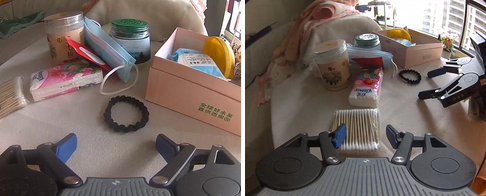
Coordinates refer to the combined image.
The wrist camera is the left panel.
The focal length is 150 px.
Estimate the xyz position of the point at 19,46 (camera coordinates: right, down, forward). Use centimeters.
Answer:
(-49.4, -25.7, 58.5)

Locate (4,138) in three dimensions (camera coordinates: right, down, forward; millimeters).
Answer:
(-151, 53, 148)

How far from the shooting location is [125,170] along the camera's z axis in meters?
0.133

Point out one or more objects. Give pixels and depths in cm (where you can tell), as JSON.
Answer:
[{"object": "cotton swabs", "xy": [7, 96], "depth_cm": 17.9}, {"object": "red packet", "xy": [84, 51]}, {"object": "pink cardboard box", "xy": [204, 102], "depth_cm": 16.2}, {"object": "black bead bracelet", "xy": [126, 114]}]

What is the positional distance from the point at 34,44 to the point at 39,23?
0.672m

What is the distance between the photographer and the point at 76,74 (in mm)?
212

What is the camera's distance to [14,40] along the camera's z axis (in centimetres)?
65.6

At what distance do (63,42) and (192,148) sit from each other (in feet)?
0.802

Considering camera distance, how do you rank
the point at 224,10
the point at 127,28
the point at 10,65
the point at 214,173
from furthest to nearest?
1. the point at 224,10
2. the point at 10,65
3. the point at 127,28
4. the point at 214,173

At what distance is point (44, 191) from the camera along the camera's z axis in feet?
0.143

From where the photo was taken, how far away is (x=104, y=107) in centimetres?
19.7

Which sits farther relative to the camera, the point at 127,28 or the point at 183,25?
the point at 183,25

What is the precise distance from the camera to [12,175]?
0.048 metres

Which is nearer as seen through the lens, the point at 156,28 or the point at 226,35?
the point at 156,28

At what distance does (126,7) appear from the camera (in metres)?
0.338

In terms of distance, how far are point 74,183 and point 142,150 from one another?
0.109 m

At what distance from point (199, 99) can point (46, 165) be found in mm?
170

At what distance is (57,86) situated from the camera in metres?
0.201
